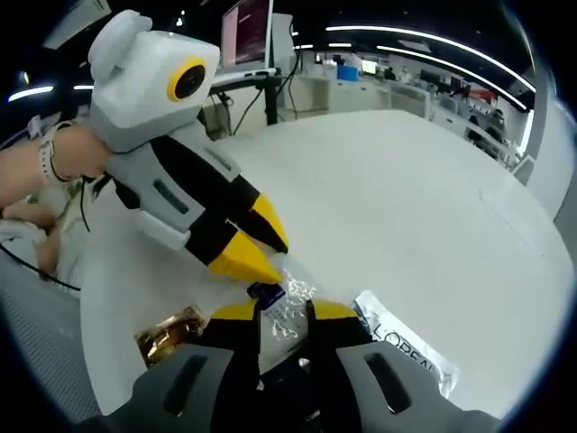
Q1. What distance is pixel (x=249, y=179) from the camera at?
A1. About 24.0 centimetres.

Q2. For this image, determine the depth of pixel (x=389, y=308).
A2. Approximately 11.5 centimetres.

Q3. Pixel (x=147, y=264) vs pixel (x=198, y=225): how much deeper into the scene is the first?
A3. Approximately 4.9 centimetres.

